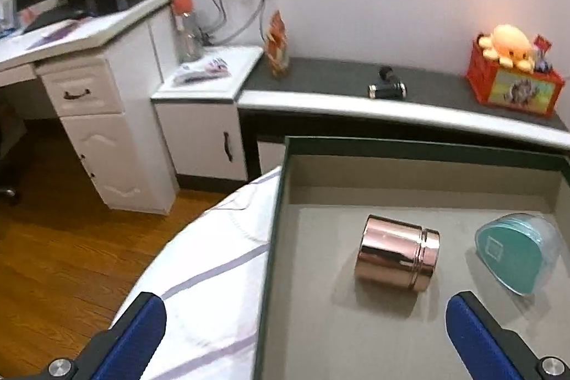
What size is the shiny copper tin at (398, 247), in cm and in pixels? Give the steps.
True size ≈ 4.5 cm
Edges: (390, 285), (404, 222)
Size in the image = √((404 - 390)² + (285 - 222)²) = 65 px
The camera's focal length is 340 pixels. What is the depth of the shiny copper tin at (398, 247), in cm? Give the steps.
Distance from the camera = focal length × true size / size in the image = 340 × 4.5 / 65 = 23.5 cm
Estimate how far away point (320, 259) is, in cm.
26.1
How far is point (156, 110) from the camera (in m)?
1.048
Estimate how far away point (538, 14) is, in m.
0.918
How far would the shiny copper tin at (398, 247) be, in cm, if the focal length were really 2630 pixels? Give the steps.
Distance from the camera = focal length × true size / size in the image = 2630 × 4.5 / 65 = 182.1 cm
